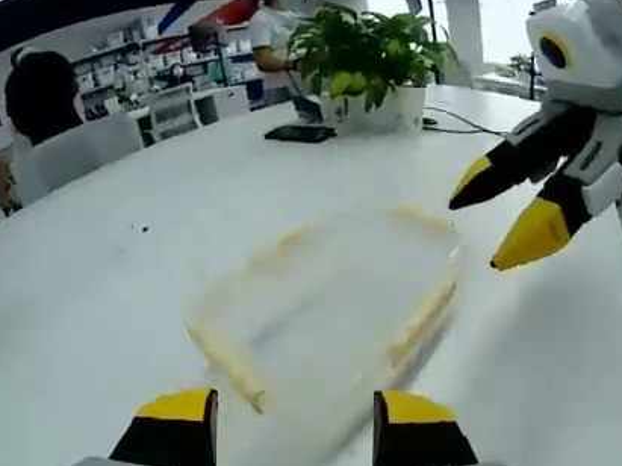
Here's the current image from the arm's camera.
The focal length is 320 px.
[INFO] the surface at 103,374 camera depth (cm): 20.3
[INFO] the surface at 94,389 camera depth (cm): 18.9
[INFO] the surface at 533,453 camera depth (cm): 12.3
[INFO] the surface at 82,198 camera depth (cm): 58.9
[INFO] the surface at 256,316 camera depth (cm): 25.5
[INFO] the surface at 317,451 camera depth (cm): 15.4
